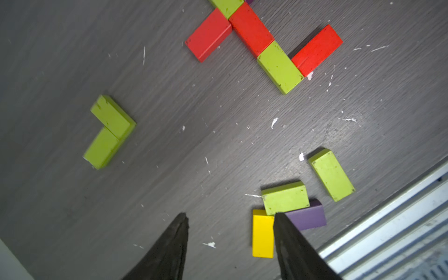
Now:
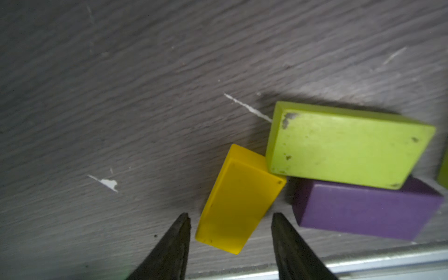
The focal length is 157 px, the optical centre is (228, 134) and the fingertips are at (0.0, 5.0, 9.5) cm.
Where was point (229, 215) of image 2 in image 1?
[261, 238]
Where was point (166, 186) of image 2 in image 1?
[234, 237]
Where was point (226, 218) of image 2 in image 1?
[261, 240]
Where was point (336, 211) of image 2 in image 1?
[296, 221]
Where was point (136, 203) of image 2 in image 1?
[224, 250]
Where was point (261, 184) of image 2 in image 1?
[267, 221]
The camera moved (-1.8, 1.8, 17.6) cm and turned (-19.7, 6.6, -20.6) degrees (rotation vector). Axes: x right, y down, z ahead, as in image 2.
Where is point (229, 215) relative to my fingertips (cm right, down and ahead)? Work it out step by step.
In image 1: (261, 238)
Lens distortion: small, but non-square pixels can throw off triangulation
Depth ≈ 8.5 cm
Right of the camera ≈ 0.1 cm
Down from the camera ≈ 4.1 cm
From the fingertips = (right, down, depth) - fingertips = (0.1, 4.1, 8.5) - (0.0, 5.0, 9.5) = (0.1, -0.9, -1.0) cm
Between the fingers? maybe
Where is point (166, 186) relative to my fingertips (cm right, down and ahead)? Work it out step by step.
In image 1: (234, 237)
Lens distortion: small, but non-square pixels can throw off triangulation
Depth ≈ 10.0 cm
Right of the camera ≈ -4.0 cm
Down from the camera ≈ 3.1 cm
From the fingertips = (right, down, depth) - fingertips = (-4.0, 3.1, 10.0) - (0.0, 5.0, 9.5) = (-4.0, -1.9, 0.5) cm
Between the fingers? maybe
